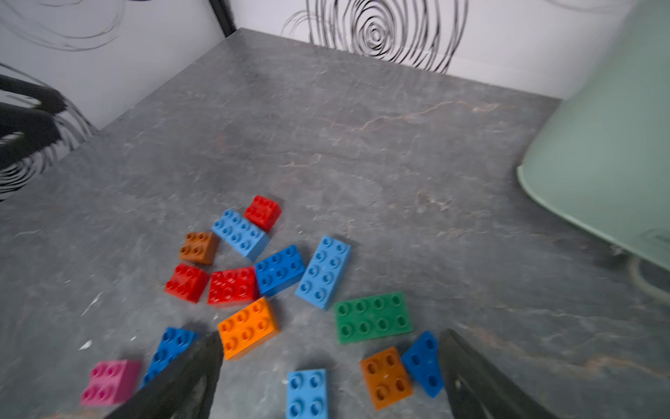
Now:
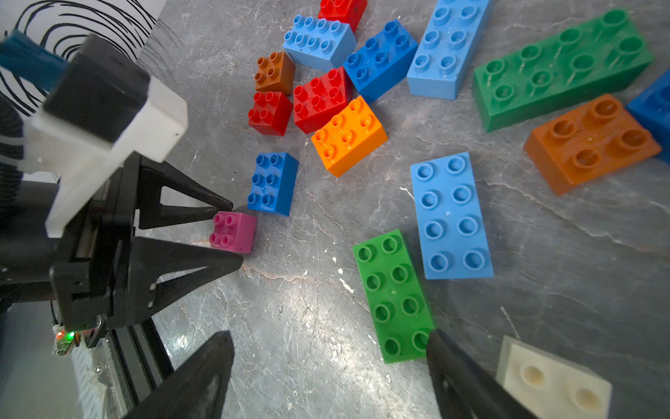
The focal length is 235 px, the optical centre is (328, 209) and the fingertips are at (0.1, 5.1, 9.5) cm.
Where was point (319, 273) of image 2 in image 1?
out of view
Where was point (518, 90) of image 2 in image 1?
[353, 331]
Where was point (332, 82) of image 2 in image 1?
[243, 280]
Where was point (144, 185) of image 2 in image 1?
out of view
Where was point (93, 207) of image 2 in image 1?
out of view
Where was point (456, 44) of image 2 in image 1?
[326, 283]
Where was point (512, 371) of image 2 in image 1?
out of view
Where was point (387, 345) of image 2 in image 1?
out of view
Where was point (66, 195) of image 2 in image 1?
out of view
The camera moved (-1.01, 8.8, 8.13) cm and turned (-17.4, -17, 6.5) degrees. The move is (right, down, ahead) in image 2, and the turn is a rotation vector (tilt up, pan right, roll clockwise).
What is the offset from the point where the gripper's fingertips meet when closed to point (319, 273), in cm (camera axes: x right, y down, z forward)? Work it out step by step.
In image 1: out of view, so can't triangulate
Depth by eye: about 17.9 cm
Right of the camera: about -0.7 cm
Down from the camera: about 4.6 cm
Offset = (right, down, depth) - fingertips = (-0.7, 4.6, 17.9) - (0.1, 5.1, 9.5) = (-0.8, -0.5, 8.4) cm
Would closing now pinch that exact spot? no
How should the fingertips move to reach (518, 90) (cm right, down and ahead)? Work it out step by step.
In image 1: (353, 331)
Lens distortion: small, but non-square pixels can throw off triangulation
Depth by eye: about 12.6 cm
Right of the camera: about 10.2 cm
Down from the camera: about -6.0 cm
Offset = (right, down, depth) - fingertips = (10.2, -6.0, 12.6) - (0.1, 5.1, 9.5) = (10.1, -11.1, 3.1) cm
Would closing now pinch that exact spot? no
